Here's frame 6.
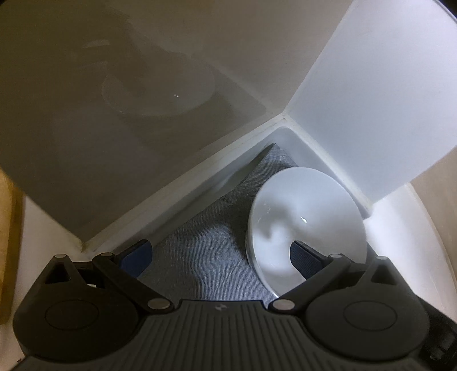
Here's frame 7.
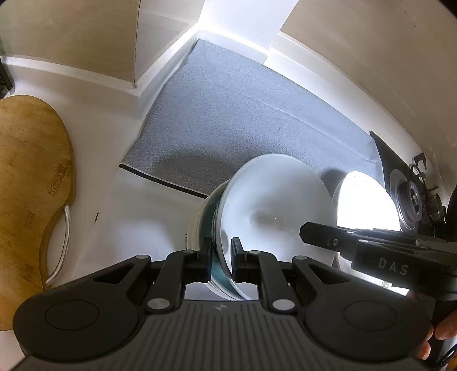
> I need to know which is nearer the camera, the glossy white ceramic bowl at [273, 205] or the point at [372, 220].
glossy white ceramic bowl at [273, 205]
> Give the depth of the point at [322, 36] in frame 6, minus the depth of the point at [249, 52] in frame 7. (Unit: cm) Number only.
-21.5
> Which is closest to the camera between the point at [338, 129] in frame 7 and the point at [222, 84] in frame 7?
point at [222, 84] in frame 7
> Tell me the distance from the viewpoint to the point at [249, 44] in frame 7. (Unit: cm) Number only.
33.7
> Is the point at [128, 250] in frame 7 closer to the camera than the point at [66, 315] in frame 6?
nope
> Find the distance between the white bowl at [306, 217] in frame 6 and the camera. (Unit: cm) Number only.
18.4
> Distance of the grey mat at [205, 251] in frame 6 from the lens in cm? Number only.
17.0
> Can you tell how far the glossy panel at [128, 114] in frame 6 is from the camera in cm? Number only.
7.6
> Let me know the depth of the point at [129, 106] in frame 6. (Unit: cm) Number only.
7.3
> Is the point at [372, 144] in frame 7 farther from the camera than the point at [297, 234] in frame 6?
yep
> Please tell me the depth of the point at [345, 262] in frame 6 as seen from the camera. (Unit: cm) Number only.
8.8
